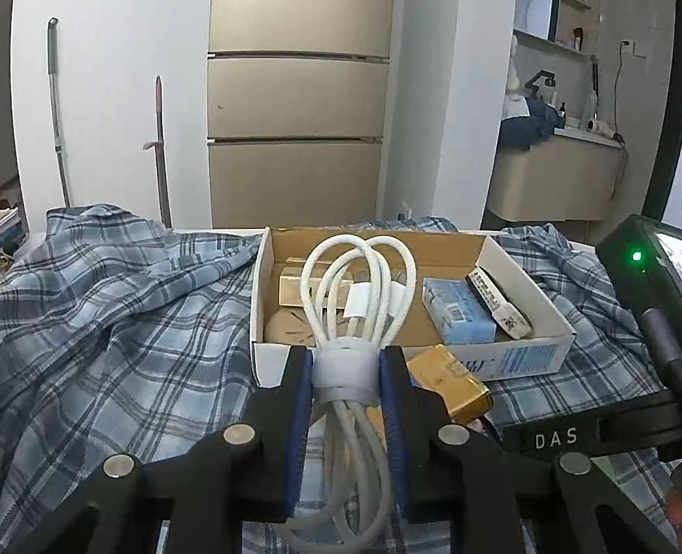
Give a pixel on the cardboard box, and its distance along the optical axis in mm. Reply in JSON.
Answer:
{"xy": [516, 362], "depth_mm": 274}

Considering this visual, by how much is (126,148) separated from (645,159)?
2.46 meters

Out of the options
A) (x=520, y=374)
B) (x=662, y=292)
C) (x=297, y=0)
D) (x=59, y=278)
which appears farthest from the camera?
(x=297, y=0)

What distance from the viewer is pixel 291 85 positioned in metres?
1.03

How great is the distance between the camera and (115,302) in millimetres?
298

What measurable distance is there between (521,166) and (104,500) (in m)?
1.63

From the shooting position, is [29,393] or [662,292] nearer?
[662,292]

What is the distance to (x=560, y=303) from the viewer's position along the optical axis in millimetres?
372

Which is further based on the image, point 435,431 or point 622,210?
point 622,210

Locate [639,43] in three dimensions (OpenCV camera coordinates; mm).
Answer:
(1573, -1197, 1401)

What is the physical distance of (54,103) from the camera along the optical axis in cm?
121.6

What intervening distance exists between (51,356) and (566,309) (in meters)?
0.46

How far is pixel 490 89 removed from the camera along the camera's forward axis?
1254mm

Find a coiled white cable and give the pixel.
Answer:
(359,282)

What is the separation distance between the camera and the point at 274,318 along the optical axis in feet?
1.00

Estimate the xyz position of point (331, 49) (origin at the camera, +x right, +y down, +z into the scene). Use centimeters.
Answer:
(-2.9, -63.8, 100.3)

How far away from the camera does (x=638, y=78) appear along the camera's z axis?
1.48m

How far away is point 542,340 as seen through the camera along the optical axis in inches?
10.51

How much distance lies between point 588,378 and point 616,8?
234.0 cm
